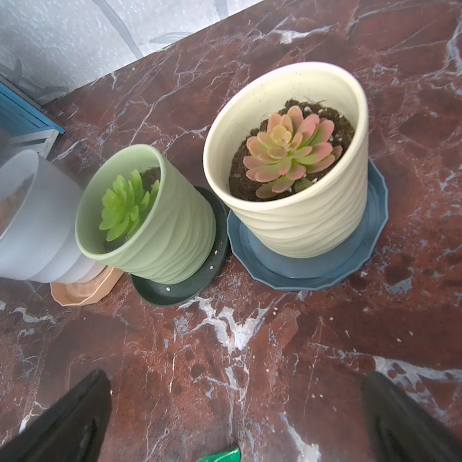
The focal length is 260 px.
From where the fingers are now, what move reaches the succulent near (293, 151)? Give all three directions. (Unit: cm) A rough figure will do.
=> right by 4 centimetres, then up by 6 centimetres, then forward by 11 centimetres
what's the side-to-side gap from the fingers to the blue saucer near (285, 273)
(Unit: cm) A rough figure will do.
=> right by 4 centimetres
what's the forward distance to the blue saucer from the fingertips along the approach axis
(Unit: cm) A rough figure will do.
=> approximately 13 centimetres
